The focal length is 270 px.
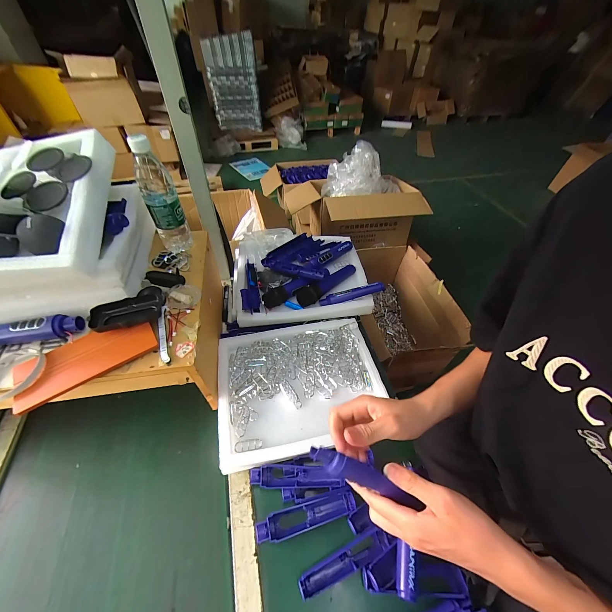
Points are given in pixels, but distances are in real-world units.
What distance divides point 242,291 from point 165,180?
293 mm

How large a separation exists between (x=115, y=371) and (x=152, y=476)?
0.239 m

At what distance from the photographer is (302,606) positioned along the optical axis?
40.8 cm

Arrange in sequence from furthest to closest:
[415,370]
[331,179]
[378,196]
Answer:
1. [331,179]
2. [378,196]
3. [415,370]

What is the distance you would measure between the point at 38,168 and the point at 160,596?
0.724 metres

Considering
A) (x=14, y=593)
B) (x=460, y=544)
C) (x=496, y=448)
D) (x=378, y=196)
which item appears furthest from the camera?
(x=378, y=196)

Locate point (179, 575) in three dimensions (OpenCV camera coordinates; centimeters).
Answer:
(-20.1, 42.7, 42.4)

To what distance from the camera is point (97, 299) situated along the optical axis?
1.517 feet

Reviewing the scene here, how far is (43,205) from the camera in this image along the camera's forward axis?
1.384ft

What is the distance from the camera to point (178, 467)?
0.523 metres

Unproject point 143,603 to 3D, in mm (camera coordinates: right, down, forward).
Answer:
(-245, 447, 402)

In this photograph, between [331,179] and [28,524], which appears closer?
[28,524]

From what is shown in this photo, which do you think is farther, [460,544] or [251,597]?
[251,597]

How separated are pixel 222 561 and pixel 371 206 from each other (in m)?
1.385

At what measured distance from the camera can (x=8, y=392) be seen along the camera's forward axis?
1.275ft

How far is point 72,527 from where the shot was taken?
1.509 ft

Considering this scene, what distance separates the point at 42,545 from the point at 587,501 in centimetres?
75.2

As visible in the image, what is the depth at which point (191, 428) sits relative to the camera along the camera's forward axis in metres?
0.571

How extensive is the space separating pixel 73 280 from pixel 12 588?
1.583ft

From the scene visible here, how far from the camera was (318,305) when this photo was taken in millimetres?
699

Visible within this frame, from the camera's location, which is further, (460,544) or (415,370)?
(415,370)

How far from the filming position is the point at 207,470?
52.0cm

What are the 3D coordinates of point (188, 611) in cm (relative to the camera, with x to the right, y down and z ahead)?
(-17.6, 45.9, 40.2)
